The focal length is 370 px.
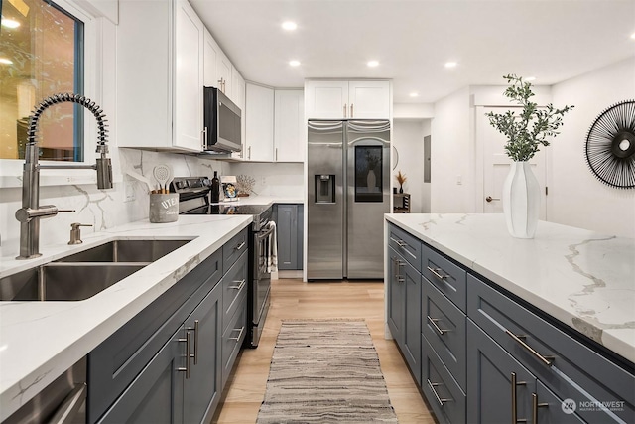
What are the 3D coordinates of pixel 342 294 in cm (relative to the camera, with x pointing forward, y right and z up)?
(390, 27, -87)

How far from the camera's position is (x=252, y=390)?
206 centimetres

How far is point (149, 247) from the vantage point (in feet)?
5.58

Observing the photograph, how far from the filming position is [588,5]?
2.63m

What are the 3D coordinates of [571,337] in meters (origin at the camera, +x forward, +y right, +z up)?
(0.76, 0.52, -0.26)

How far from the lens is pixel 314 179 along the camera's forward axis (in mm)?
4328

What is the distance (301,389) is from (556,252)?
4.80 feet

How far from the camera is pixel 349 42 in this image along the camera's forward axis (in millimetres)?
3254

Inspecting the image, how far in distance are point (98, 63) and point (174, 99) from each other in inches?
15.9

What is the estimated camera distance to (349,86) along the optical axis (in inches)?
171

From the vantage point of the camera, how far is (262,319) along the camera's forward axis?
287 cm

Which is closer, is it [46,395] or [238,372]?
[46,395]

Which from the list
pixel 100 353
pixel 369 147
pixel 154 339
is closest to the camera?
pixel 100 353

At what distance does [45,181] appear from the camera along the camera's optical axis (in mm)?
1488

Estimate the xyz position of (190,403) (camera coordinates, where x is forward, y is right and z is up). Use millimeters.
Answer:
(1300, -445, -673)

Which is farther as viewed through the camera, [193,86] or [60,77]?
[193,86]

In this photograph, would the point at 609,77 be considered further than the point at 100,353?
Yes

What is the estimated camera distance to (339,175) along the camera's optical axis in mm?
4320

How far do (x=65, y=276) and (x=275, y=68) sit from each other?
327 cm

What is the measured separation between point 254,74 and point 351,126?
1.26 m

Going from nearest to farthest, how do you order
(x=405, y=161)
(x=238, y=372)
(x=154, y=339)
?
(x=154, y=339), (x=238, y=372), (x=405, y=161)

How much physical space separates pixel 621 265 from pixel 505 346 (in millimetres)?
483

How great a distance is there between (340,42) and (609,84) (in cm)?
294
